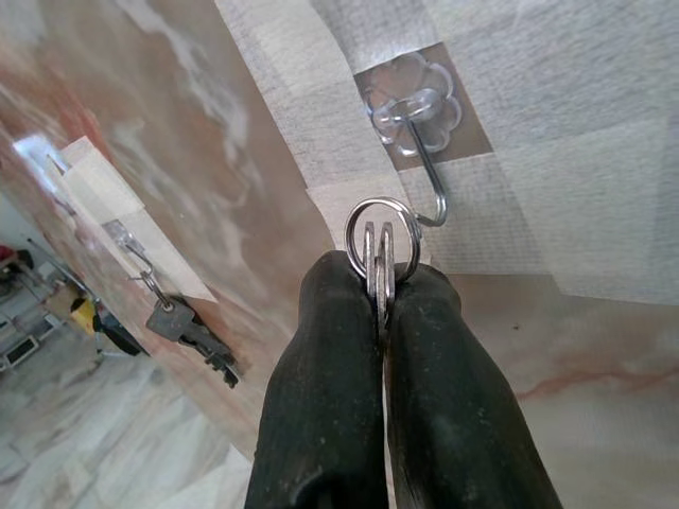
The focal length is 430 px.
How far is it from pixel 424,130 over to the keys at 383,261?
Close to 0.031 metres.
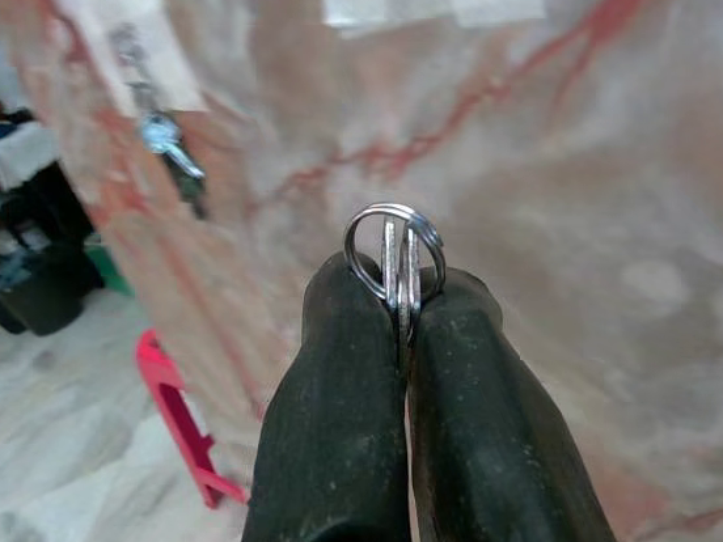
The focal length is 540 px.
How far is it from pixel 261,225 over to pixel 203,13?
Close to 0.135 metres.
